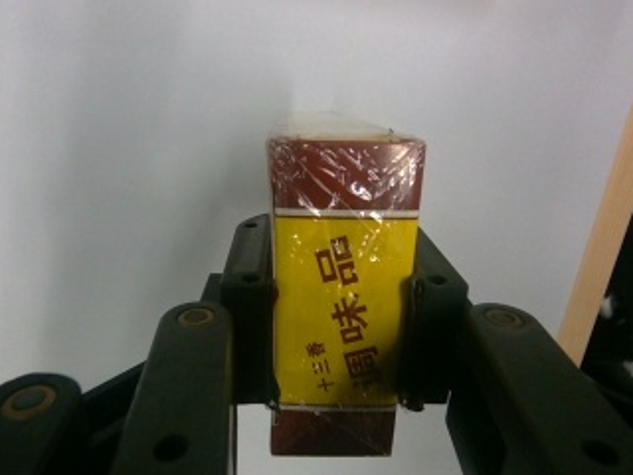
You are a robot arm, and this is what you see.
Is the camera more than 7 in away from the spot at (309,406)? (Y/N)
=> N
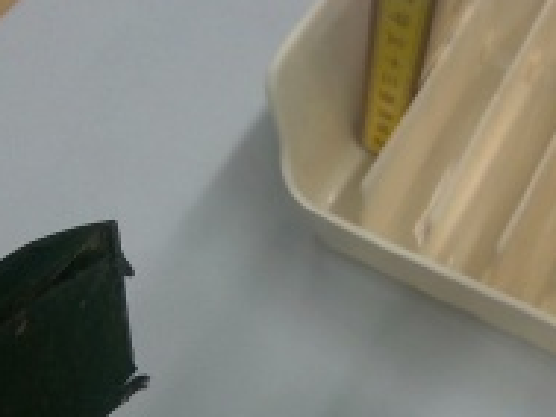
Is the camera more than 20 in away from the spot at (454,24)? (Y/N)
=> N
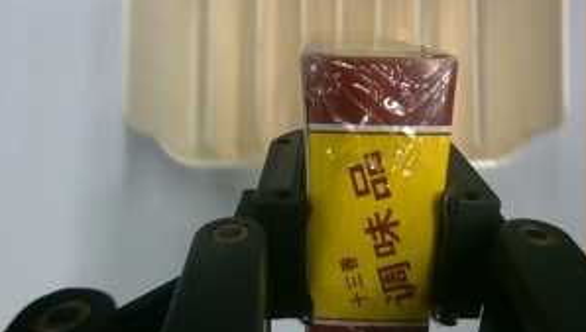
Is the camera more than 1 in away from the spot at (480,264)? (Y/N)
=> Y
